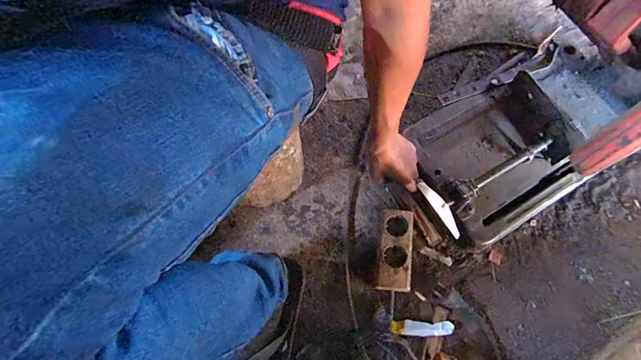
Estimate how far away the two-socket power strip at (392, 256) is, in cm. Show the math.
Opposite edges: (398, 209), (392, 291)
Actual span ≈ 14.7 cm
Span in the image = √((398 − 392)² + (291 − 209)²) = 82 px
Focal length ≈ 340 px
Depth = focal length × actual span ÷ span in the image = 340 × 14.7 ÷ 82 = 61.0 cm
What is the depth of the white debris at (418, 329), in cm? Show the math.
Opposite edges: (390, 328), (454, 330)
Actual span ≈ 11.0 cm
Span in the image = √((454 − 390)² + (330 − 328)²) = 64 px
Depth = focal length × actual span ÷ span in the image = 340 × 11.0 ÷ 64 = 58.4 cm
